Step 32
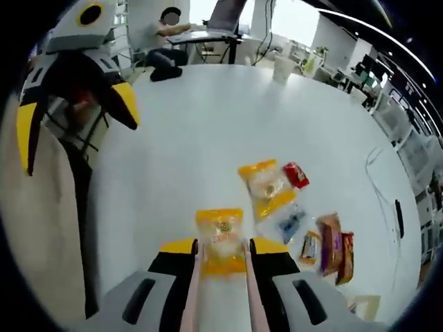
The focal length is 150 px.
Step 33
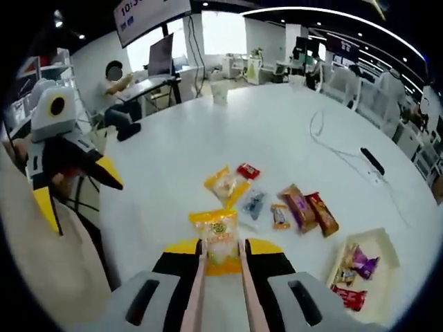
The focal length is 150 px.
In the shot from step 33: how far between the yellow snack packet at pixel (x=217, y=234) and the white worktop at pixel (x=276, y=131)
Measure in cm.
33.6 centimetres
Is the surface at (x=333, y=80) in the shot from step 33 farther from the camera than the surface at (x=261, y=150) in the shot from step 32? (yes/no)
yes
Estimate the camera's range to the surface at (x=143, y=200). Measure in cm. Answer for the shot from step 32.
16.1 centimetres
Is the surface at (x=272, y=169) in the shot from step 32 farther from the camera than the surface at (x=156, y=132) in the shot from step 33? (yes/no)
no
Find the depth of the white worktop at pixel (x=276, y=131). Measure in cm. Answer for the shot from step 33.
37.7 centimetres
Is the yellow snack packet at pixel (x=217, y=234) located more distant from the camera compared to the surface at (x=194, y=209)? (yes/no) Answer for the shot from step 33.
no
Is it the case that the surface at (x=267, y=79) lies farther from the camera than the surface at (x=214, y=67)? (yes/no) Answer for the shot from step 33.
no
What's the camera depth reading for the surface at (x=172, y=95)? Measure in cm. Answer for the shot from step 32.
29.0 centimetres
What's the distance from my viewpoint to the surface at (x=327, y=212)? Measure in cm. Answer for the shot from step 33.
19.4 centimetres
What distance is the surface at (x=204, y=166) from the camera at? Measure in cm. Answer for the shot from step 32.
19.6 centimetres
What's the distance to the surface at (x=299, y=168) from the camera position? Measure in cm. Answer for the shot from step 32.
19.5 centimetres
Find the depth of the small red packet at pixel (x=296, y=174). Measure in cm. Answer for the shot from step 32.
18.7 centimetres
